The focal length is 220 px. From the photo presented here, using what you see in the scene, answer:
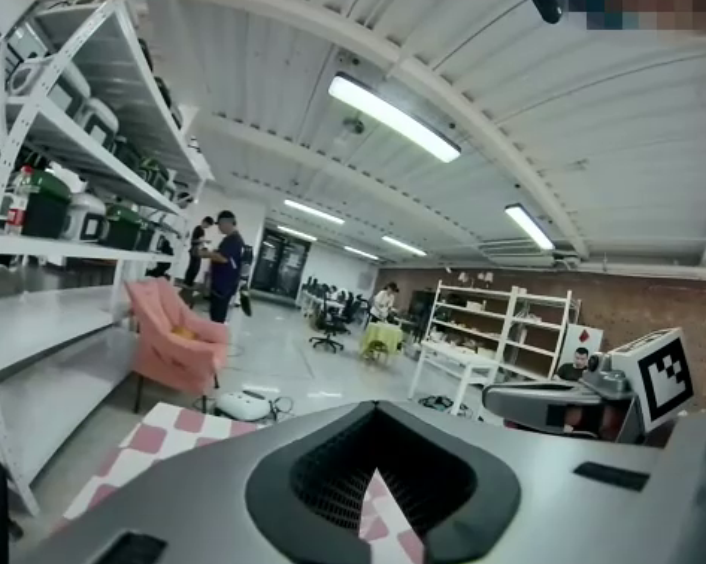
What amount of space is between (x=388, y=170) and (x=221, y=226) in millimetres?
2323

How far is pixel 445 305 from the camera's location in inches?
191.96

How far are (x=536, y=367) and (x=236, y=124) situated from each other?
20.166 ft

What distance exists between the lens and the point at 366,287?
5735 mm

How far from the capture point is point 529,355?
3299 mm

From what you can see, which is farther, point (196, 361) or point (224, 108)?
point (224, 108)

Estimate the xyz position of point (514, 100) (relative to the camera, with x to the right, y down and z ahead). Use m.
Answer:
(1.233, -1.466, 1.250)

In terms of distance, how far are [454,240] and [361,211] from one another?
86.94 inches

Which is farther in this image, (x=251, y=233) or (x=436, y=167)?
(x=251, y=233)

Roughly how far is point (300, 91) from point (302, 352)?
11.487 feet

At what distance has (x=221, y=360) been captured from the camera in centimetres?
151.8

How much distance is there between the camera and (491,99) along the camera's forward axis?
4.395 ft

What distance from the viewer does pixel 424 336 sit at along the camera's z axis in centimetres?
507.5

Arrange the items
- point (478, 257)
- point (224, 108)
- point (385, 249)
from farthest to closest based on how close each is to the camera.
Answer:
point (385, 249)
point (478, 257)
point (224, 108)

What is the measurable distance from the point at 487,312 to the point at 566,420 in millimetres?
4664

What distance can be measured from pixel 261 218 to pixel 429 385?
5.098 metres

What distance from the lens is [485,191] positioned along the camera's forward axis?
267.3 centimetres

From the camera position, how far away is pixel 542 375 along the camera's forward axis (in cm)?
291.0

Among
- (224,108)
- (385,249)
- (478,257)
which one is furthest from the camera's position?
(385,249)

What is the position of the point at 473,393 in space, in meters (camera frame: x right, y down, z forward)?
(2.011, 1.882, 3.231)

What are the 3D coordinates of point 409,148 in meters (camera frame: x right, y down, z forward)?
(0.645, -1.595, 2.409)

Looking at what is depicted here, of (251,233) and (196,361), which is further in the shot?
(251,233)

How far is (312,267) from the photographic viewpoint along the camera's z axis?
5.328m
